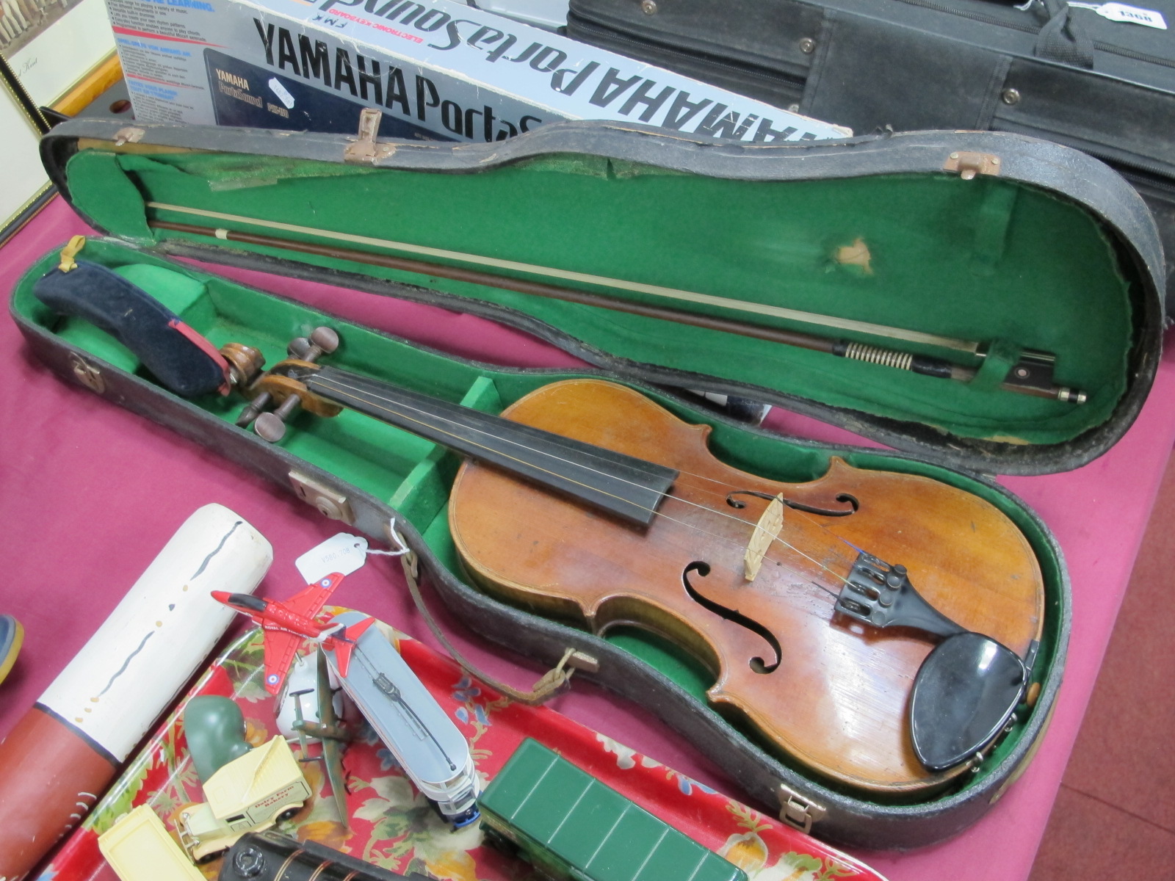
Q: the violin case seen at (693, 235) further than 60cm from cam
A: yes
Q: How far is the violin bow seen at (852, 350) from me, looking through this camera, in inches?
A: around 32.9in
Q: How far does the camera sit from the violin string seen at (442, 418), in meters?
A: around 0.870m
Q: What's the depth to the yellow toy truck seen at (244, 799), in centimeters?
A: around 76.8cm
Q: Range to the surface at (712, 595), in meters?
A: around 0.798m
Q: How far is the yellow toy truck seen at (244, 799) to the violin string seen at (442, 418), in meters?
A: around 0.262m
